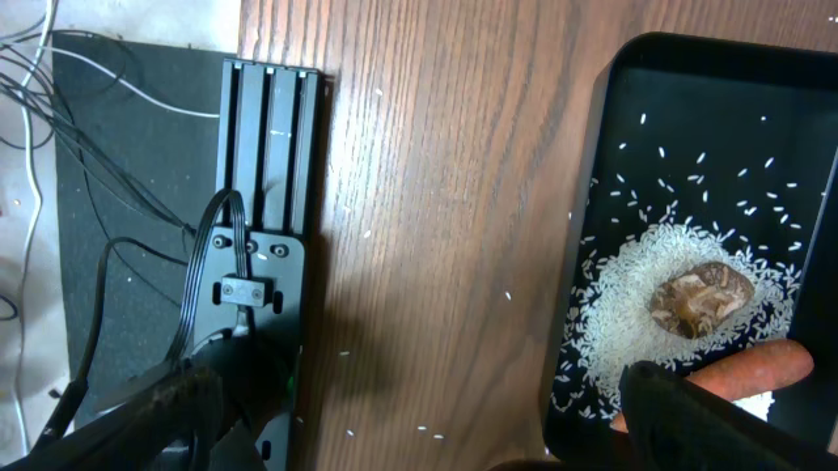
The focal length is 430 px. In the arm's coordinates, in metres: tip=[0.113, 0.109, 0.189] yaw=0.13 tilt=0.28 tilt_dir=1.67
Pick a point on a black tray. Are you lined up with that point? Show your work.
Black tray: pixel (737, 100)
Where the gripper would land: (419, 234)
Error right in the picture ≈ 0.204 m
Error up in the picture ≈ 0.089 m
Picture right, in the arm's axes = (cos(yaw), sin(yaw)) = (cos(0.13), sin(0.13)) = (0.992, 0.130)
Picture up, in the arm's axes = (-sin(yaw), cos(yaw)) = (-0.130, 0.992)
Move = error right * picture right + error up * picture up = 0.204 * (0.992, 0.130) + 0.089 * (-0.130, 0.992) = (0.191, 0.115) m
Target = tip + move = (0.113, 0.109) + (0.191, 0.115) = (0.304, 0.224) m
Distance to move = sqrt(0.191^2 + 0.115^2) = 0.223 m
Lined up (within 0.02 m)? 0.223 >= 0.02, so no
